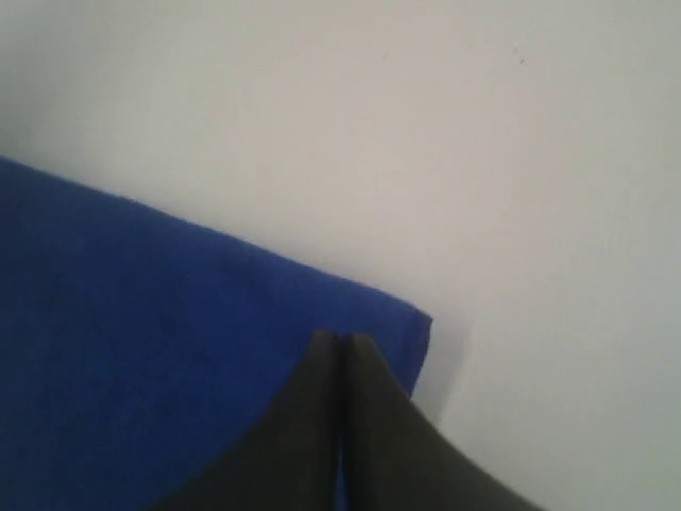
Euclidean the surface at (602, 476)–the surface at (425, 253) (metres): 0.10
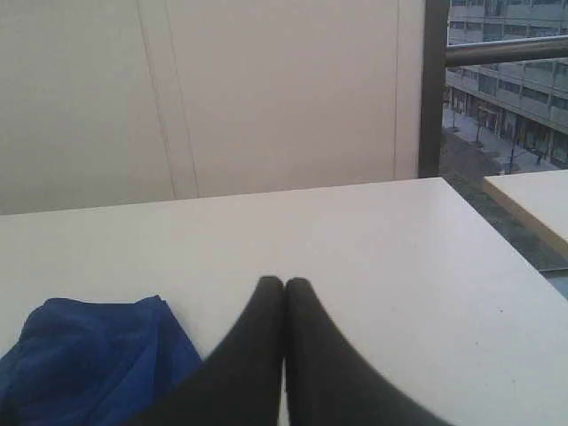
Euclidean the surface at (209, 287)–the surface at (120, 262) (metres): 0.14
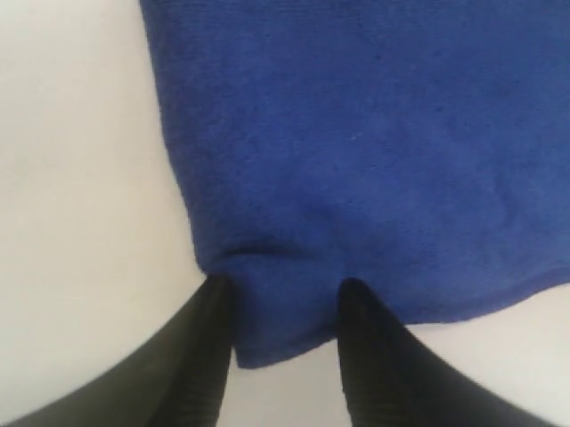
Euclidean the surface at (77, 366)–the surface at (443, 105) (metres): 0.13
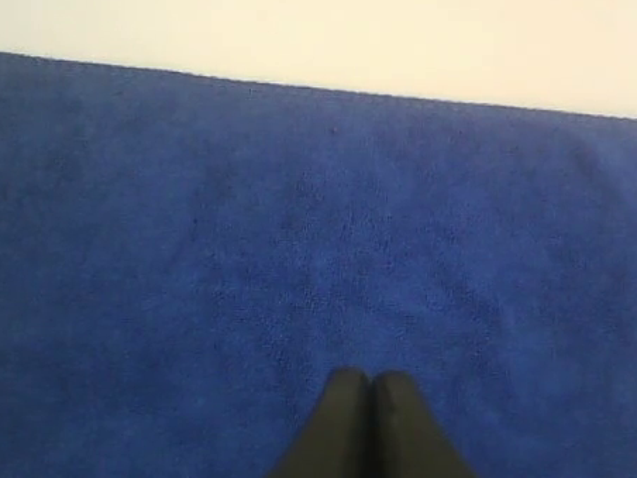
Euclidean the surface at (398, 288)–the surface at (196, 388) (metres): 0.07
